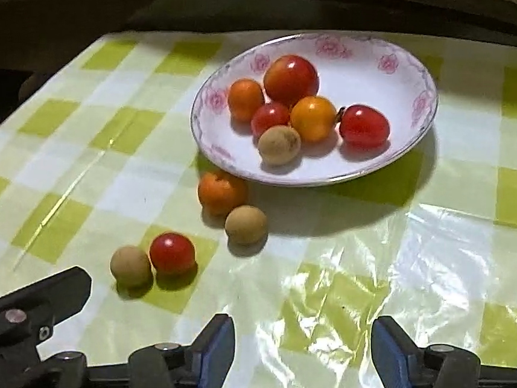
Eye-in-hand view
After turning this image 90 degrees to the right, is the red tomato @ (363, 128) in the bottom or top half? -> bottom
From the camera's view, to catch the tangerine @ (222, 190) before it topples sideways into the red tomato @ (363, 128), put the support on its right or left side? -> right
